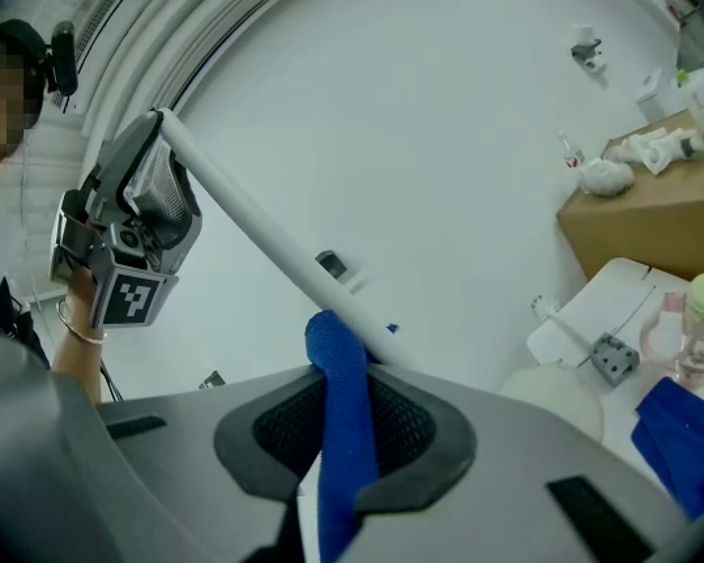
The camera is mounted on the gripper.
1. Please tell me the depth of the blue cloth near (337, 450) as seen from the camera. No need to be exact.
Roughly 8 cm
2. Please tell me the depth of the point at (260, 120) as seen from the camera. No need to be exact.
Roughly 72 cm
3. Please tell me the depth of the point at (197, 329) as seen from the camera. No need to be exact.
Roughly 109 cm
